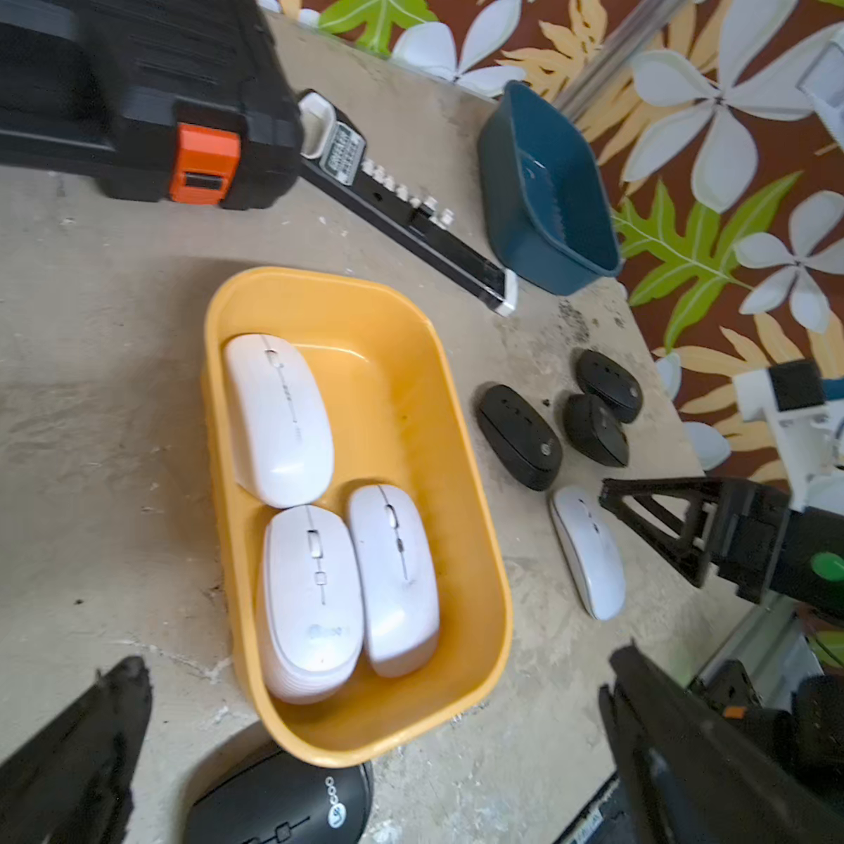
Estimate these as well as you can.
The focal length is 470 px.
### Forward distance along the tool axis, fingertips to the white mouse located at (382,517)? (Unit: inches) Leave out the unit.
7

### The white mice located at (584,534) is on the left or the right of the end effector?
right

### Along the direction of approach, how far does the yellow bin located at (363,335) lie ahead of the tips? (Unit: inches) Leave out the unit.
11

### left or right of the gripper, the yellow bin?
left

### How far must the end effector move forward until its tips are level with the white mice located at (584,534)? (Unit: inches) Leave out the unit.
10

